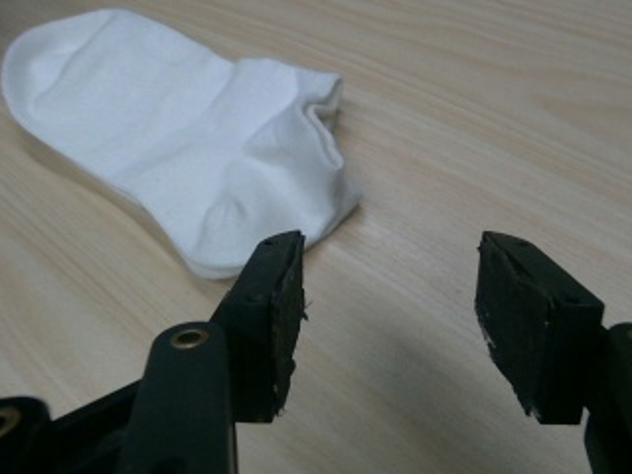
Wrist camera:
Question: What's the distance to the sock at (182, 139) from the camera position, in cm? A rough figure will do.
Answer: Approximately 18 cm.

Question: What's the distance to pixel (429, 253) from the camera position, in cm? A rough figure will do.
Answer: Approximately 15 cm.

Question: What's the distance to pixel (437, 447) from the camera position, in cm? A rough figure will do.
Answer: Approximately 12 cm.

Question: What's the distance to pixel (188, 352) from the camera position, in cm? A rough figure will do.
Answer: Approximately 7 cm.

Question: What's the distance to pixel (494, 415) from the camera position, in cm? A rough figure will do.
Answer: Approximately 12 cm.

